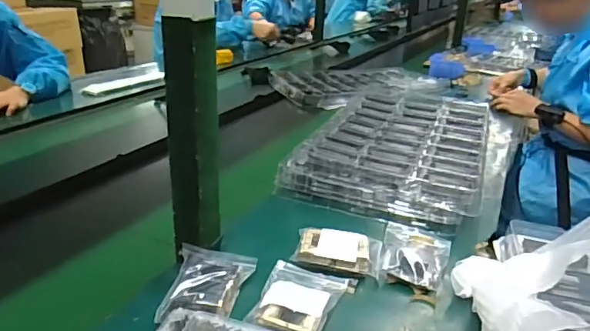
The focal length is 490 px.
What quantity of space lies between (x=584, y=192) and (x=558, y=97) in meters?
0.275

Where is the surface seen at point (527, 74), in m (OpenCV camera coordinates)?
(0.771, -0.303, 1.642)

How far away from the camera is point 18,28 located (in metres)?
1.428

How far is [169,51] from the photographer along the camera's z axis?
0.510 m

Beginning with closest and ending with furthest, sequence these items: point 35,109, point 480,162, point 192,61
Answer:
1. point 192,61
2. point 480,162
3. point 35,109

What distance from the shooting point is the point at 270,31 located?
223.0 cm

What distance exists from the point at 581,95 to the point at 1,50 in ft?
5.207

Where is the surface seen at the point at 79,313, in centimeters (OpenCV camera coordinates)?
(-22.1, 15.2, 50.8)

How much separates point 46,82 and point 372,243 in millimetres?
1133

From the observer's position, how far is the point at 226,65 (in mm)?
2006

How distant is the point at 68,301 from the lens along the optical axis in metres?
0.521

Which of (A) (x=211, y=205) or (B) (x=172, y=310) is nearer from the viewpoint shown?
(B) (x=172, y=310)

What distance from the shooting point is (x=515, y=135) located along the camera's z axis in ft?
5.032

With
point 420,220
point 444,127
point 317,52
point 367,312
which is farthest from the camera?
point 317,52

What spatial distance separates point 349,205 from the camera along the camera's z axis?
799 millimetres

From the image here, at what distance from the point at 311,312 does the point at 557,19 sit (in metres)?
1.288

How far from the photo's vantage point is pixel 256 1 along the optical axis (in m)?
2.799

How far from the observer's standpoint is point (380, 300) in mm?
584

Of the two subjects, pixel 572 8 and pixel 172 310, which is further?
pixel 572 8

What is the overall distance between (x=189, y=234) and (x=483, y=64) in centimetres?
189.7

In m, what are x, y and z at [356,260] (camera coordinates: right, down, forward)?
(0.076, 0.118, 0.615)

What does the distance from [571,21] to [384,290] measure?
3.933 ft

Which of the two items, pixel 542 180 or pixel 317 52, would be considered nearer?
pixel 542 180
